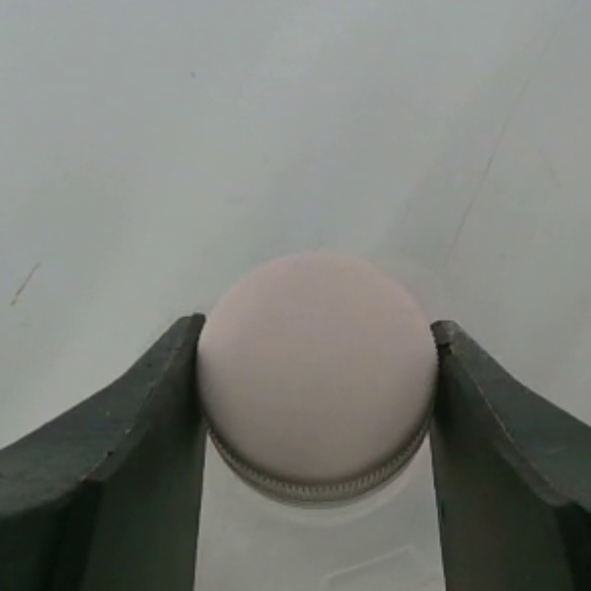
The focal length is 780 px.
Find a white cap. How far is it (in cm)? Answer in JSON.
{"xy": [315, 349], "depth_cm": 13.5}
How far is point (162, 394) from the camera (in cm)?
10.5
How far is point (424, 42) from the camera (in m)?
0.421
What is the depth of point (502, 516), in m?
0.086
